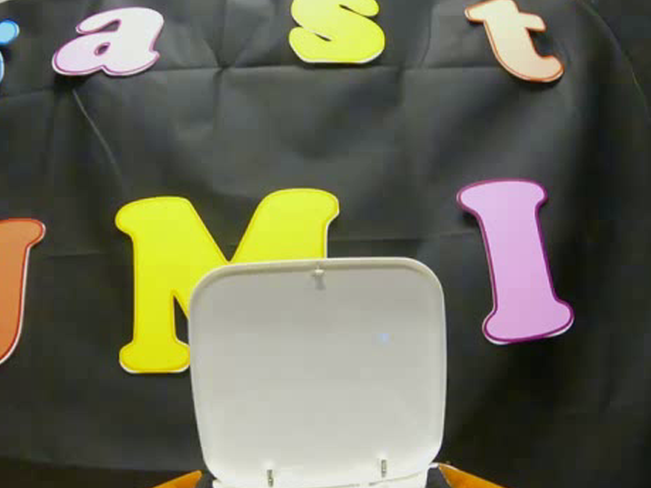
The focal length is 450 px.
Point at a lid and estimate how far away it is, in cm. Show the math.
Pixel: (316, 331)
Edge pixels: (190, 380), (444, 368)
Size in pixels = sqrt((444 - 190)^2 + (380 - 368)^2) = 254 px
Real size: about 17.8 cm
Distance = focal length * real size / size in pixels = 450 * 17.8 / 254 = 31.5 cm
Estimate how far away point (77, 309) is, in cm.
59.7
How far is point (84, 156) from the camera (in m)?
0.639
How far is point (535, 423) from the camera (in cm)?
63.0
